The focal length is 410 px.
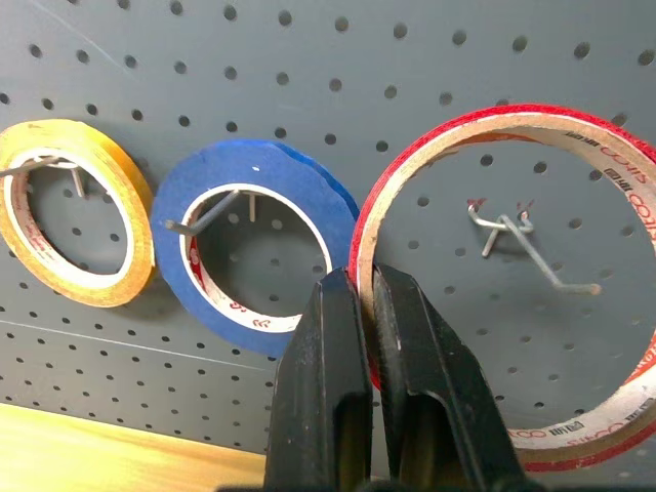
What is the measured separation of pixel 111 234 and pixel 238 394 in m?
0.133

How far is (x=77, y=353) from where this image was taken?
27.7 centimetres

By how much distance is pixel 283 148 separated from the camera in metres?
0.163

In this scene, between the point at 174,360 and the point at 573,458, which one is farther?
the point at 174,360

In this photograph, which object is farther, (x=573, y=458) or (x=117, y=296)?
(x=117, y=296)

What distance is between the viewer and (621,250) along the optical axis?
18.7cm

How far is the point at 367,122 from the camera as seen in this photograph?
176 mm

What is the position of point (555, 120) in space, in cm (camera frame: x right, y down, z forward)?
(4.7, -2.6, 8.2)

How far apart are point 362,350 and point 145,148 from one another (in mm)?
170

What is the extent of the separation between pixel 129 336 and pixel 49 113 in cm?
14.1

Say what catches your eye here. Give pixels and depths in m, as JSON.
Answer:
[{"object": "blue roll", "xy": [252, 241], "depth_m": 0.209}, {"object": "yellow roll", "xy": [72, 210], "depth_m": 0.217}, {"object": "red tape", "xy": [501, 277], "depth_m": 0.201}]

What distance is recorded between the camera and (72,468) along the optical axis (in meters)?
0.272

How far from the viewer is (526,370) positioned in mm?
227

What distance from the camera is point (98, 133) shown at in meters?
0.189

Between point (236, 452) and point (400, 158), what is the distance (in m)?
0.271

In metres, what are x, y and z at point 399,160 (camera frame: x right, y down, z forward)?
(0.017, -0.020, 0.089)

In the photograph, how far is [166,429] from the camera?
293 mm

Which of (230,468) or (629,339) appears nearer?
(629,339)
